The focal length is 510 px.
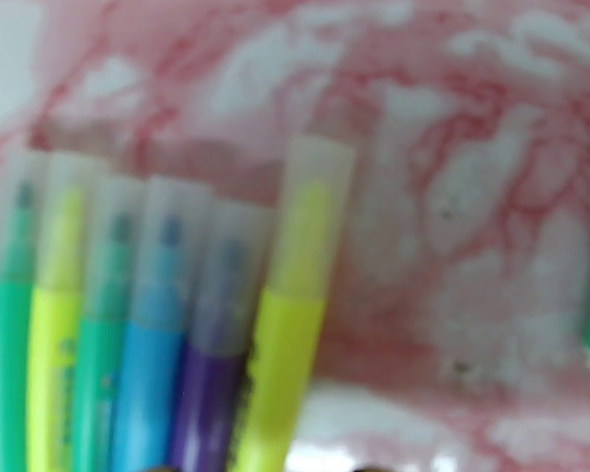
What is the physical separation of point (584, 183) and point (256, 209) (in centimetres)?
8.5

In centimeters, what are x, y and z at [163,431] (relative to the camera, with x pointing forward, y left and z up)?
(11.7, 3.3, -4.9)

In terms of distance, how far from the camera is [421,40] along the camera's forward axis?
0.11 m

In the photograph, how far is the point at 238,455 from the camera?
11.6 cm

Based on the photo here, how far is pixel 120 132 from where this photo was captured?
124 mm

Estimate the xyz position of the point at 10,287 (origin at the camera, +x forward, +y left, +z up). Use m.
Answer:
(0.120, 0.078, -0.014)

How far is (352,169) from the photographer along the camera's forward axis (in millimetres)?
119

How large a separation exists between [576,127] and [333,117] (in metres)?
0.07

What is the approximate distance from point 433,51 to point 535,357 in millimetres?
83

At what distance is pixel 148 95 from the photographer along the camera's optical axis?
12.2cm

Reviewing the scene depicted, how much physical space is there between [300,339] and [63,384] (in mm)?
66

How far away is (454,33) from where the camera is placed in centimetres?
11.3

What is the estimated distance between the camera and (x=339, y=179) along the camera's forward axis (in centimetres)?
11.9

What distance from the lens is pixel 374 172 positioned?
0.12 meters

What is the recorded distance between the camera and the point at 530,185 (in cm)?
11.5

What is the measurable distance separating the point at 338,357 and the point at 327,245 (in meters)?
0.03

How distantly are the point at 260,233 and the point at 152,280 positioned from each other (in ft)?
0.09

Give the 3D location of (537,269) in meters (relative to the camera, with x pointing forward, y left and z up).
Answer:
(0.116, -0.062, -0.008)
